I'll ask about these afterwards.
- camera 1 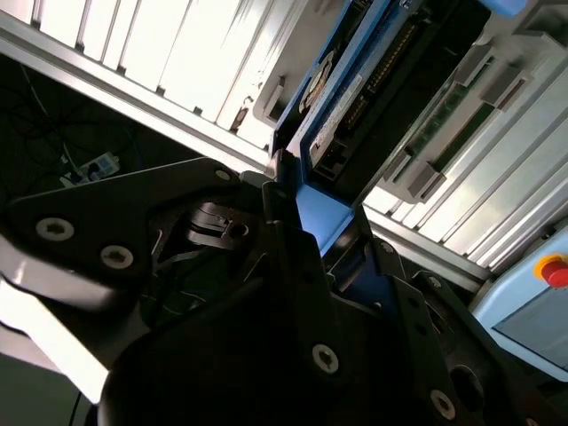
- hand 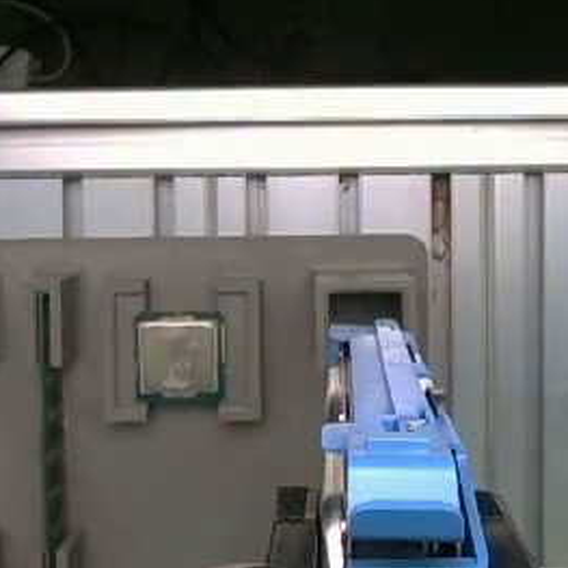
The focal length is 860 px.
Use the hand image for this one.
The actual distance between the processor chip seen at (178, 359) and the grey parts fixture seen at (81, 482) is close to 7.2 centimeters.
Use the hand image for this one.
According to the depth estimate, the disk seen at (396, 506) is 12.8 centimeters from the camera.
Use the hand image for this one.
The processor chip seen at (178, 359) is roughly 3.7 centimeters across.
